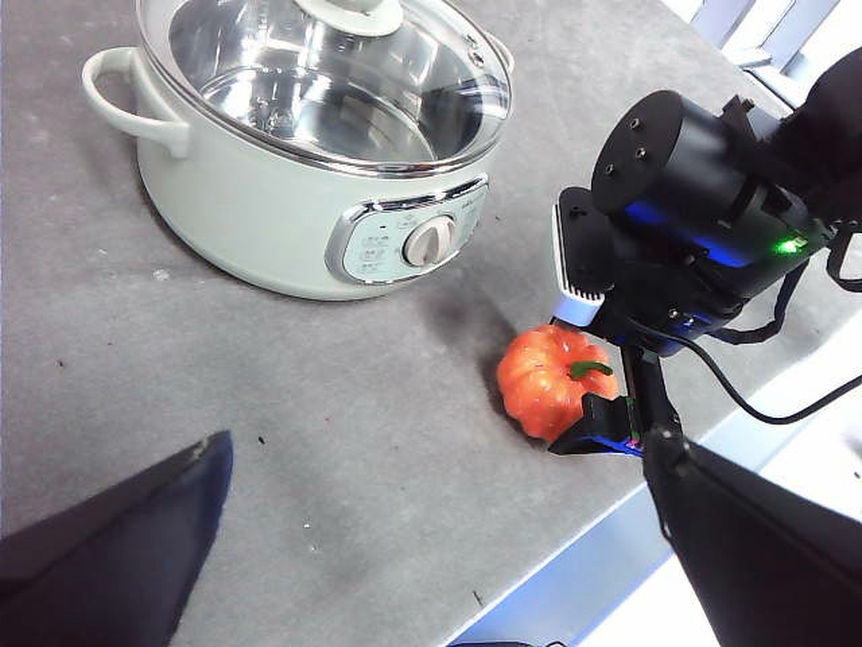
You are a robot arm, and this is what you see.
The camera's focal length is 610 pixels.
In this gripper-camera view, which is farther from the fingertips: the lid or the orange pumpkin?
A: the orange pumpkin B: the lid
B
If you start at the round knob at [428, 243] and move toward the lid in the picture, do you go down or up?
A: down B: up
B
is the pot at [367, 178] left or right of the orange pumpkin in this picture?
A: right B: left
B
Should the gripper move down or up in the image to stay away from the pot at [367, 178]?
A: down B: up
A
